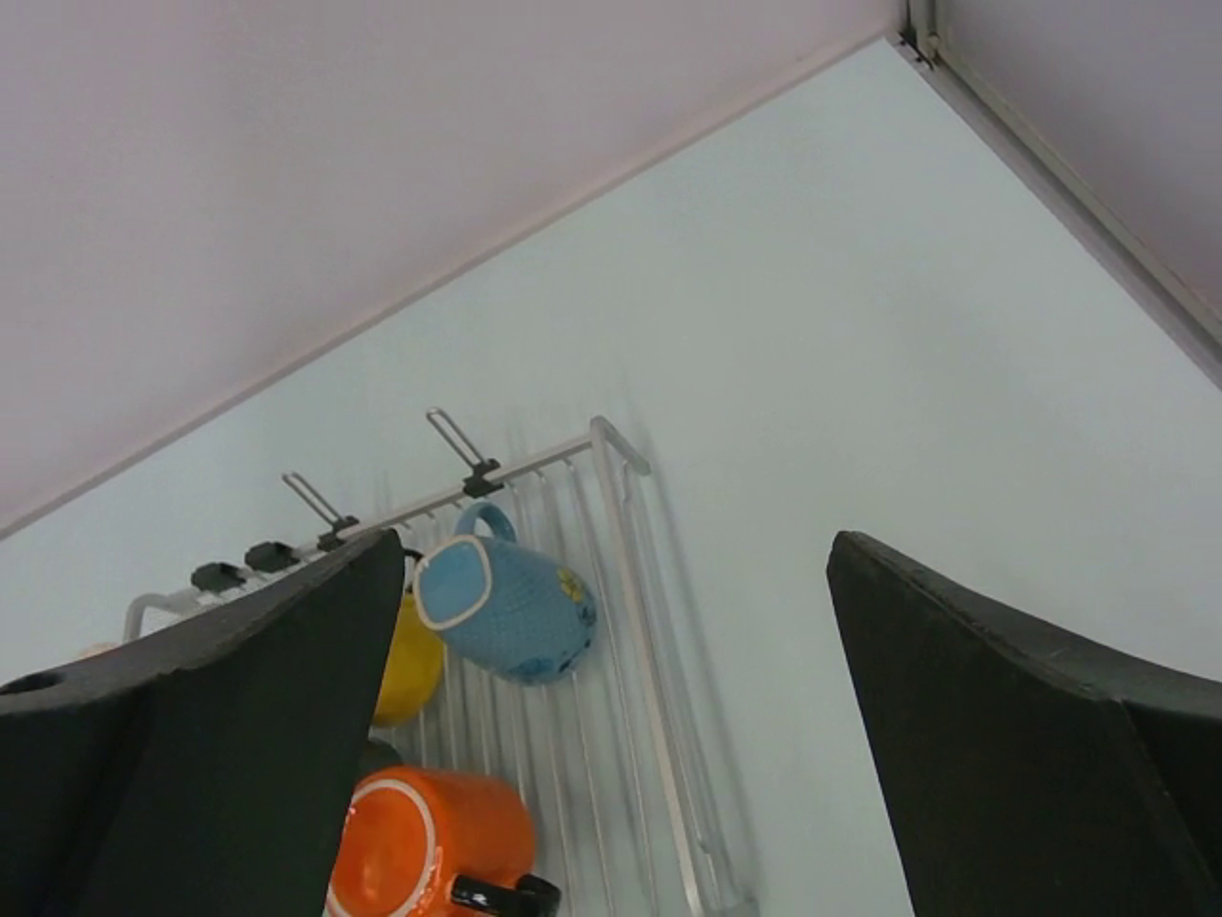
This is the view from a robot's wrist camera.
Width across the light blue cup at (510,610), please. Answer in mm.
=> 77 millimeters
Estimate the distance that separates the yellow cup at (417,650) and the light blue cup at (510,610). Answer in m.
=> 0.111 meters
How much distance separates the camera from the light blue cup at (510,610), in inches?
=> 16.2 inches
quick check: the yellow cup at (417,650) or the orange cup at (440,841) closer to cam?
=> the orange cup
